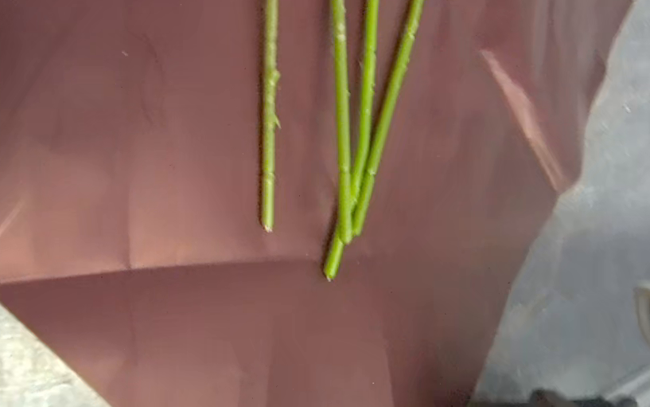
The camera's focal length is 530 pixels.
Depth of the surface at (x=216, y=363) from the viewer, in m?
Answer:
0.231 m
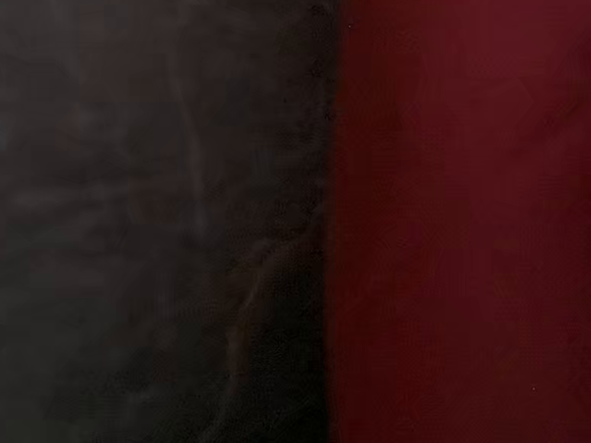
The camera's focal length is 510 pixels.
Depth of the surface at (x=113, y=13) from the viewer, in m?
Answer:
0.046 m
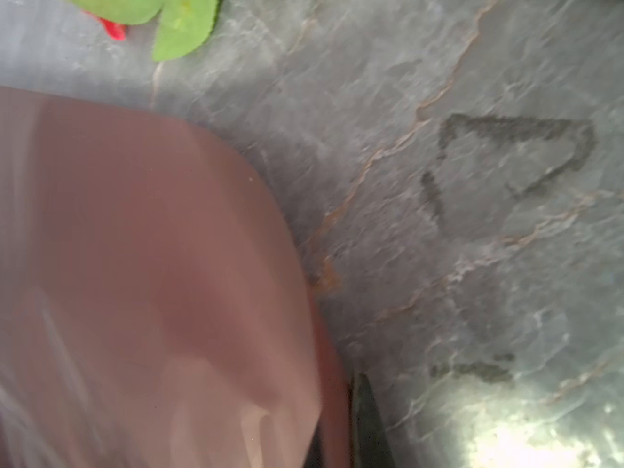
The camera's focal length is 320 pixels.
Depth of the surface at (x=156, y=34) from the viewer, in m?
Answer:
0.159 m
